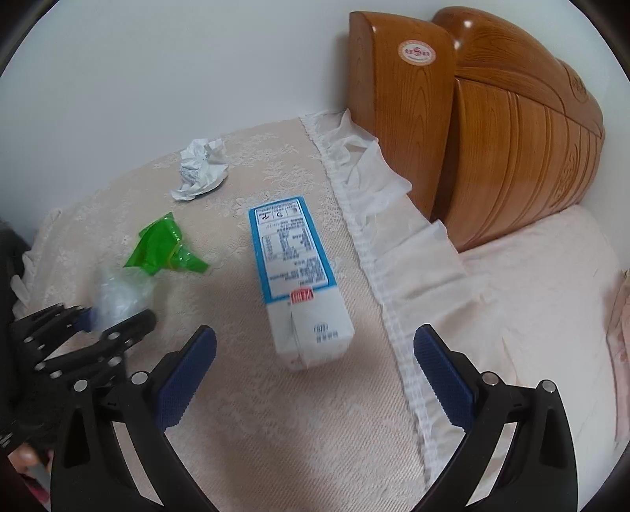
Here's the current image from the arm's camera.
What is the depth value of the wooden headboard at pixel column 492, row 138? Answer in a sentence.
The wooden headboard at pixel column 492, row 138 appears at a camera distance of 29.1 centimeters.
What's the camera depth reading for the spot at pixel column 412, row 294? Answer in a sentence.
Looking through the camera, the spot at pixel column 412, row 294 is about 18.3 centimeters away.
How much distance separates the camera from the spot at pixel column 299, row 158? Answer in a sentence.
Along the camera's viewing axis, the spot at pixel column 299, row 158 is 29.5 centimeters out.
Please tell me whether the spot at pixel column 275, row 174 or the spot at pixel column 383, row 307 is farther from the camera. Answer in a sentence.
Ranking the spot at pixel column 275, row 174 and the spot at pixel column 383, row 307 by depth, the farther comes out as the spot at pixel column 275, row 174.
For the spot at pixel column 459, row 118 and the spot at pixel column 383, row 349, how much farther from the camera is the first? Answer in a sentence.
Seen from the camera, the spot at pixel column 459, row 118 lies further off than the spot at pixel column 383, row 349 by about 10.1 centimeters.
In this picture, how far from the camera is the spot at pixel column 254, row 127? Answer in a sentence.
The range from the camera to the spot at pixel column 254, row 127 is 34.9 centimeters.
